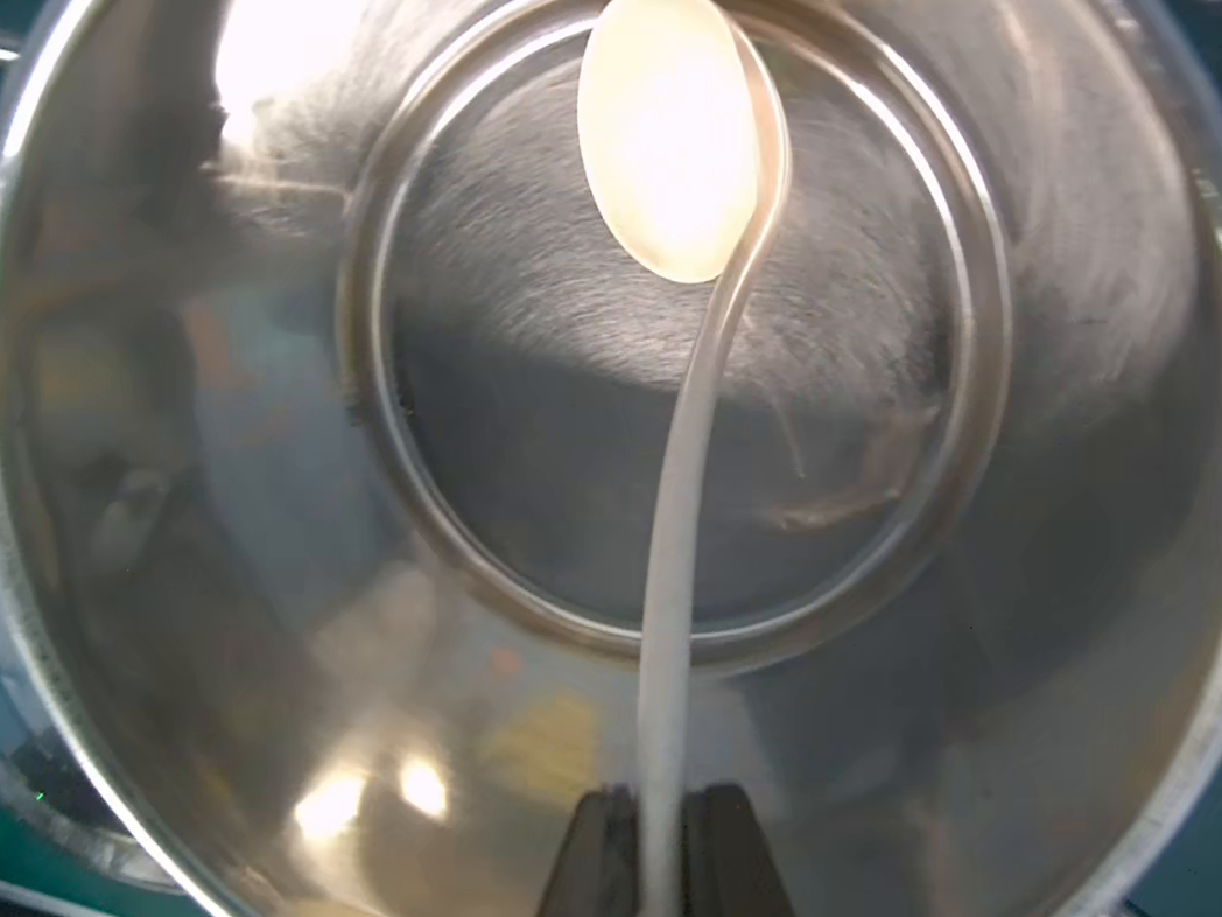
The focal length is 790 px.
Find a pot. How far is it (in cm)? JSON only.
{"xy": [325, 356], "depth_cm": 29.5}
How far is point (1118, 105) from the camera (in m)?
0.150
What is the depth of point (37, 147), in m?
0.156
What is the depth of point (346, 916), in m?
0.197
